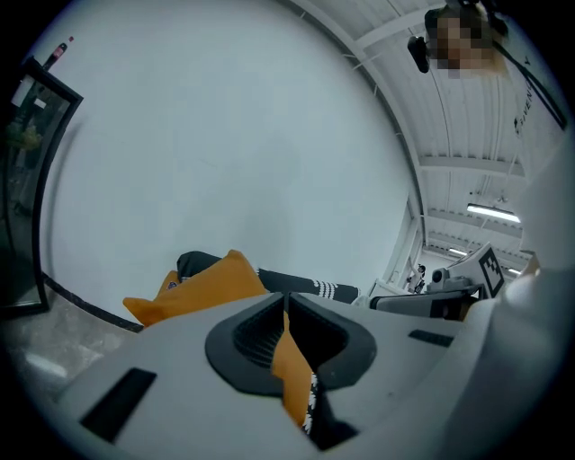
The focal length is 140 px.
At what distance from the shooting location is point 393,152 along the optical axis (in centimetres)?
131.2

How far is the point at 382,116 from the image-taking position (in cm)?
110.7

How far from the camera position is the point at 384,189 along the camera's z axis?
50.18 inches

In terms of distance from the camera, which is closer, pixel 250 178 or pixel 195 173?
pixel 195 173

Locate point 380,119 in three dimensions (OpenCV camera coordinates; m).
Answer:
(1.036, -1.242, 1.079)

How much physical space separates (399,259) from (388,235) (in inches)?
76.86

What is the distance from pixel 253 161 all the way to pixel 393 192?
1.722 m

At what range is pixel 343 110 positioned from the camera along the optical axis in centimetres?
79.5

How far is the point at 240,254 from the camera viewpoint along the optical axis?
1.490ft

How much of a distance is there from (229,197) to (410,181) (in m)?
2.805

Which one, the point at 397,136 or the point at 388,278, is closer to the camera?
the point at 397,136

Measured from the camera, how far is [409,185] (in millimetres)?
1810

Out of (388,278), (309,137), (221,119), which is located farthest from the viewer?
(388,278)

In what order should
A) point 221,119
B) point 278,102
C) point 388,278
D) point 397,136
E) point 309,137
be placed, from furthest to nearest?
point 388,278, point 397,136, point 309,137, point 278,102, point 221,119

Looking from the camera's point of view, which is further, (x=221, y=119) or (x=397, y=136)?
(x=397, y=136)

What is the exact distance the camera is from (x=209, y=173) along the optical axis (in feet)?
1.645

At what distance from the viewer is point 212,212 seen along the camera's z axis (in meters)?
0.540

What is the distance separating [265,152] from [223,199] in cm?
30.7

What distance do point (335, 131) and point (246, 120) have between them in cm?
61.7

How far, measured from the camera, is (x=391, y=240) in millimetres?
1639

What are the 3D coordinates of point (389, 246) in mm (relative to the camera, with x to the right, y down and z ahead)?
(1417, 235, 1630)

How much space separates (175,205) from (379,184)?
162.1cm

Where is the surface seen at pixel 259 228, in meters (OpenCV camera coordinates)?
(-0.139, -0.007, 0.665)
